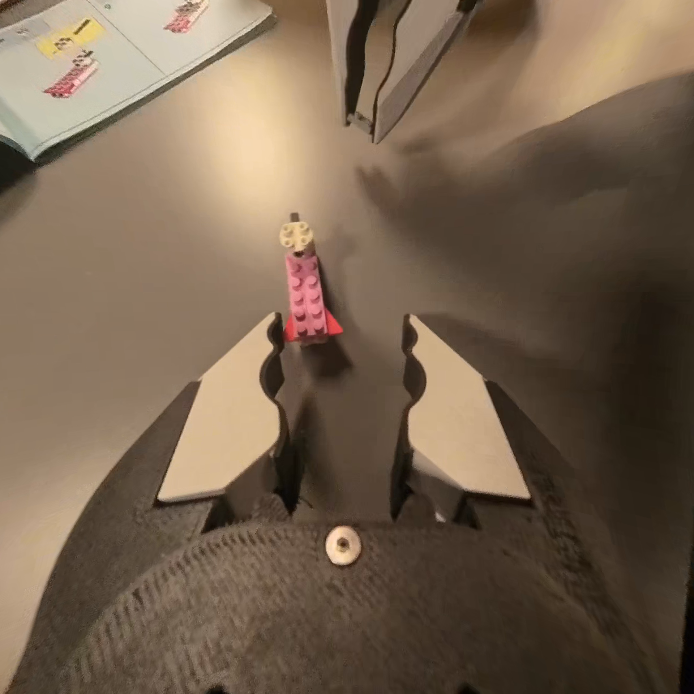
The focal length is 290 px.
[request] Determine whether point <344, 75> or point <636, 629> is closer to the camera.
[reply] point <636, 629>
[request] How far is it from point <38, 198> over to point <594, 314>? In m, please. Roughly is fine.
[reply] about 0.33 meters
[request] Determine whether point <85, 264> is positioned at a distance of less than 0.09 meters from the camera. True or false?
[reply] false
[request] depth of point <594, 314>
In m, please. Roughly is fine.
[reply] about 0.16 meters
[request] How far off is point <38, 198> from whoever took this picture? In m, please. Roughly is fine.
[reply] about 0.18 meters
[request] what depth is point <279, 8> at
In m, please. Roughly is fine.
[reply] about 0.22 meters
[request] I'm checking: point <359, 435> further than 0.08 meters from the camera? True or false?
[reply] true
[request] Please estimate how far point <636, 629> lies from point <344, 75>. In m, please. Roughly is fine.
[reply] about 0.21 meters
